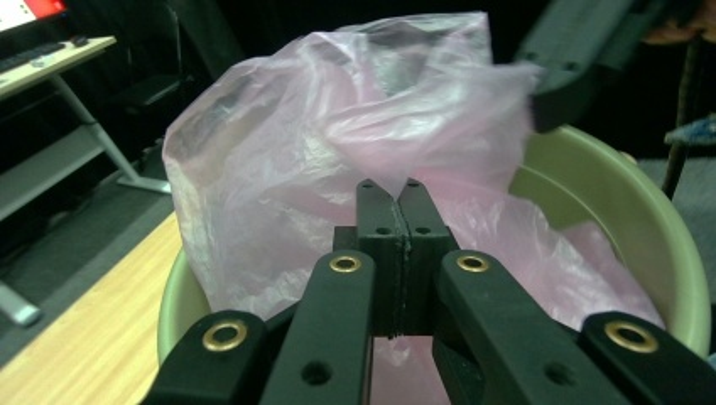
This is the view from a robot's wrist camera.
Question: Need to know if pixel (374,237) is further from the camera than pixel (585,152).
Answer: No.

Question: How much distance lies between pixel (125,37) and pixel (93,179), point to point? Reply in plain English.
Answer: Close to 81.5 cm.

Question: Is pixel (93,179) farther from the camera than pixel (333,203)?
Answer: Yes.

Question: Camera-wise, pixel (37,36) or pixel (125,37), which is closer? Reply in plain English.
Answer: Pixel (37,36), I think.

